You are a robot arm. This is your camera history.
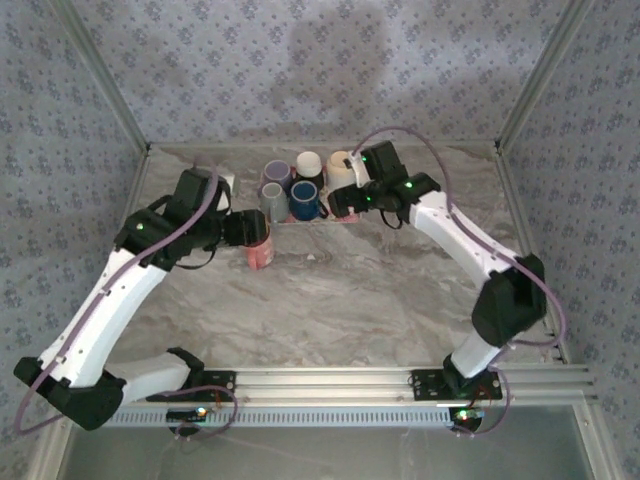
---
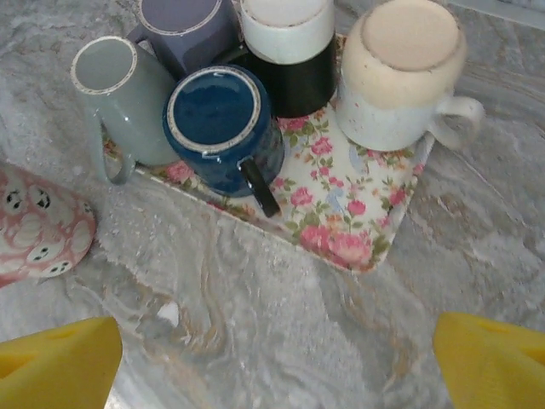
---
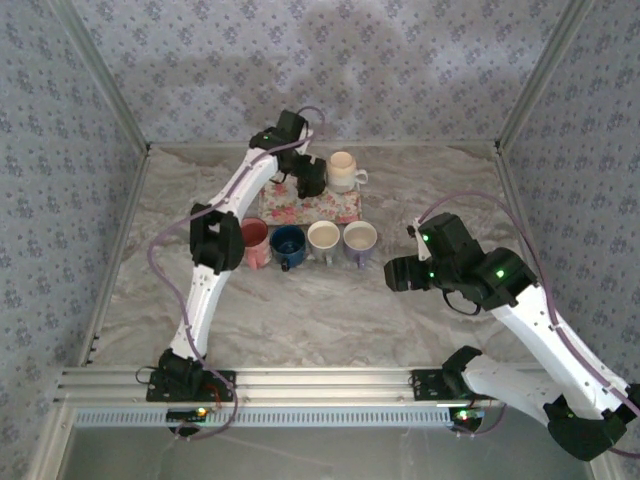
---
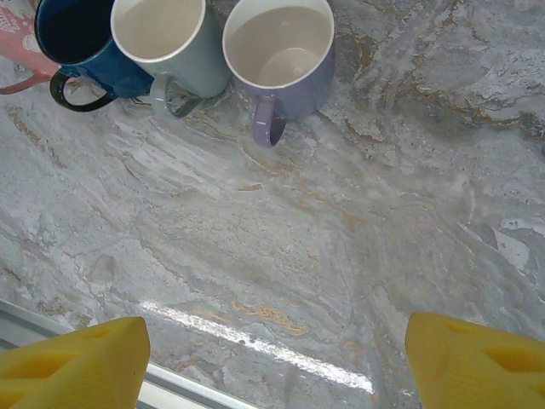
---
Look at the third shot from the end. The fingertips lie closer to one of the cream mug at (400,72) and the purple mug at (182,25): the cream mug.
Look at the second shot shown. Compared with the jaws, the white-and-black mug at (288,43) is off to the right.
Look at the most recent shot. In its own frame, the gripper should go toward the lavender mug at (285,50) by twelve millimetres to the right and seventy millimetres up.
